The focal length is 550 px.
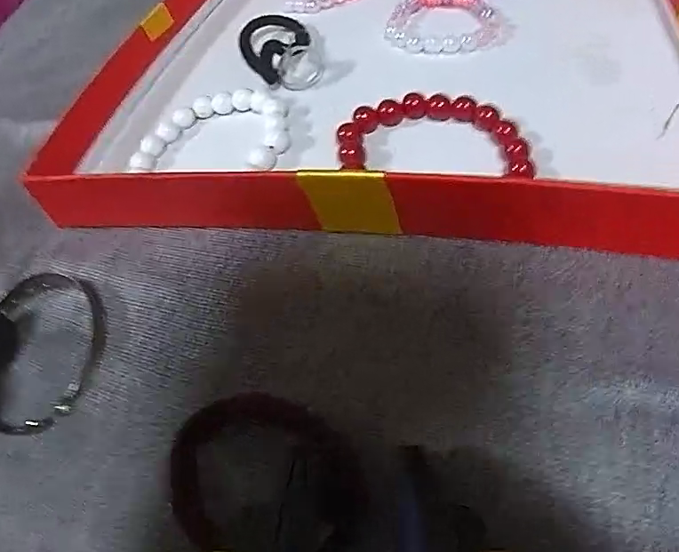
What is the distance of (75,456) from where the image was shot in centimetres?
14.8

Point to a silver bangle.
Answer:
(83,349)

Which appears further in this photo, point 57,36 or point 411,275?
point 57,36

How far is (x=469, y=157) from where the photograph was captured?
0.586 ft

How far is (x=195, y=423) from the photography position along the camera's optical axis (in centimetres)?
14.4

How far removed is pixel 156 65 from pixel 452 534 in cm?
26.8

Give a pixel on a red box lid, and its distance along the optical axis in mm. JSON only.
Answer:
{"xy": [519, 217], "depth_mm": 146}

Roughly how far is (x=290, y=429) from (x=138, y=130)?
0.548ft

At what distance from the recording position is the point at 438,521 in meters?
0.089

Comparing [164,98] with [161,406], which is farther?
[164,98]

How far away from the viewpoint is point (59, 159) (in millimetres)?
211

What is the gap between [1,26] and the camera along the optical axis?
438mm

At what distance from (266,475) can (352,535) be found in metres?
0.028

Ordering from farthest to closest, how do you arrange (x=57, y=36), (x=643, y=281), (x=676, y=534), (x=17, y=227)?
1. (x=57, y=36)
2. (x=17, y=227)
3. (x=643, y=281)
4. (x=676, y=534)

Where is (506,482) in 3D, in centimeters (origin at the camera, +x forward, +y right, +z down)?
(11.8, 3.9, 4.8)

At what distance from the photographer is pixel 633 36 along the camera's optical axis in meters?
0.206

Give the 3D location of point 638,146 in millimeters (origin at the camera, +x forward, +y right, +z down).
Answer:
(168, 104, -47)

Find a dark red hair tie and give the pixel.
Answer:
[267, 477]

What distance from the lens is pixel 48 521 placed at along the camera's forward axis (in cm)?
13.7

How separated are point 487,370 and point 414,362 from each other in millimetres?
19
